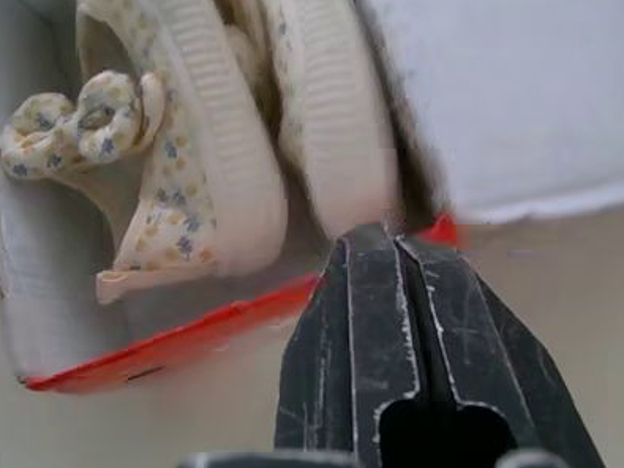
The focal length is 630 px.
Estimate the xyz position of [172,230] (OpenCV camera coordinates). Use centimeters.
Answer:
(-4.0, -0.1, 18.2)

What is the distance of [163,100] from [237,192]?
0.117 ft

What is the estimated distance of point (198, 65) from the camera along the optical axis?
17.8 cm

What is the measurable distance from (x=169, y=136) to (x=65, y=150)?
0.111 feet

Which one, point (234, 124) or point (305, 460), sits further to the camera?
point (234, 124)

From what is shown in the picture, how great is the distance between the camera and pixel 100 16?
0.197 m

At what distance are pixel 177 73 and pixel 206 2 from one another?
0.022 m

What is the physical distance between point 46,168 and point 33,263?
29 millimetres

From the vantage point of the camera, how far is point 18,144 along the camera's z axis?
0.647ft

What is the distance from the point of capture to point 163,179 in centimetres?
18.2

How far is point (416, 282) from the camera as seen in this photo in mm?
74

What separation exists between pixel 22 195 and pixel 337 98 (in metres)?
0.104

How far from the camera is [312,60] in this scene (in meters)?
0.177

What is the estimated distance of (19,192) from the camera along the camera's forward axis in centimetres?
19.9

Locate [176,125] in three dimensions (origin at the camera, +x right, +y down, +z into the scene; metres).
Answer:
(-0.039, -0.031, 0.182)

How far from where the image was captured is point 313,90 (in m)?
0.176

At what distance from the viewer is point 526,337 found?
68 mm

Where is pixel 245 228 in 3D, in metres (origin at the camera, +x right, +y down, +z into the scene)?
(-0.019, -0.002, 0.178)

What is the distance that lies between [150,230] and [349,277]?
4.81 inches

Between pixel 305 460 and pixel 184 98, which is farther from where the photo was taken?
pixel 184 98
